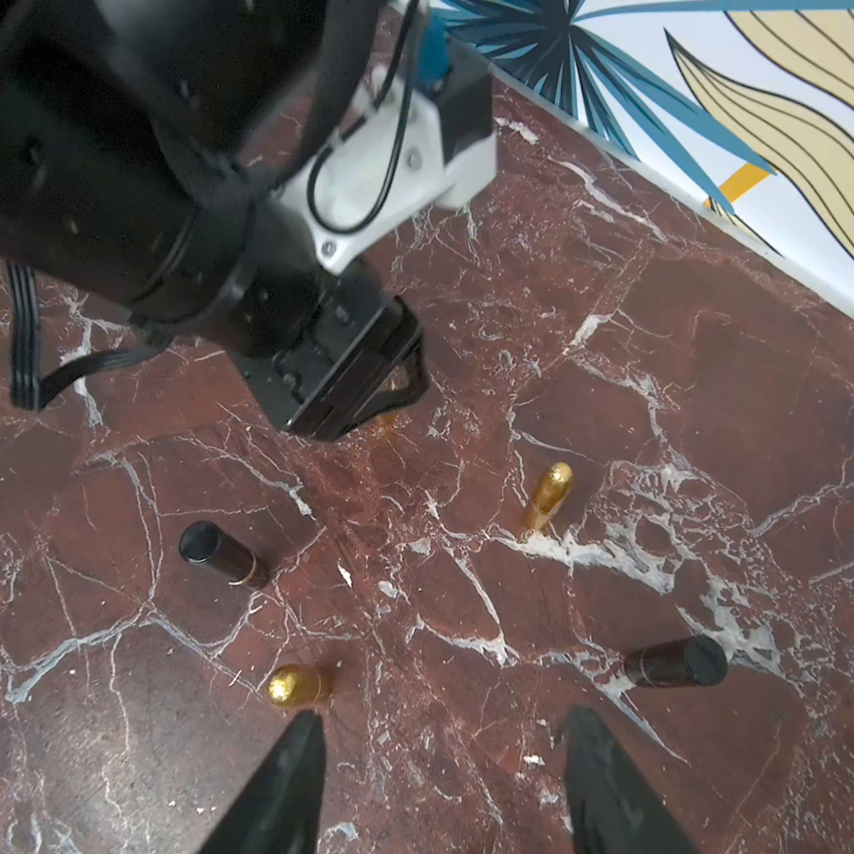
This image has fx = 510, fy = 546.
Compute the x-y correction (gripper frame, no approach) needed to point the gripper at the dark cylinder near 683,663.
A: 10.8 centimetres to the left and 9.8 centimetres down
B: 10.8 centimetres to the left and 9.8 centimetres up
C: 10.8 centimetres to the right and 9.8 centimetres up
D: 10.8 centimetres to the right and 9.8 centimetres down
D: 10.8 centimetres to the right and 9.8 centimetres down
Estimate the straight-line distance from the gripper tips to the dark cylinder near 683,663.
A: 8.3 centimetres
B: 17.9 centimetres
B: 17.9 centimetres
